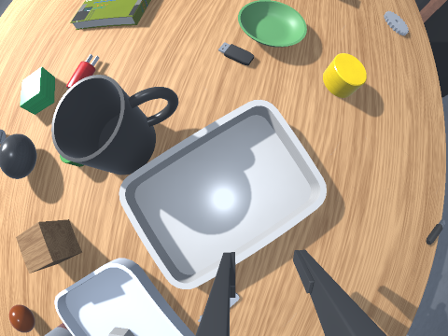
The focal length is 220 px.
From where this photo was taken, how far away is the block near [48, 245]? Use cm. It's about 16.0 cm away.
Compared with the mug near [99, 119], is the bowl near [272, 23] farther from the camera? yes
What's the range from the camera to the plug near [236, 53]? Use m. I'd say 0.235 m.
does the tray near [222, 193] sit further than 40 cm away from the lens no
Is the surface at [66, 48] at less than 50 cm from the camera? yes
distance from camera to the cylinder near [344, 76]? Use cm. Roughly 20.2 cm.
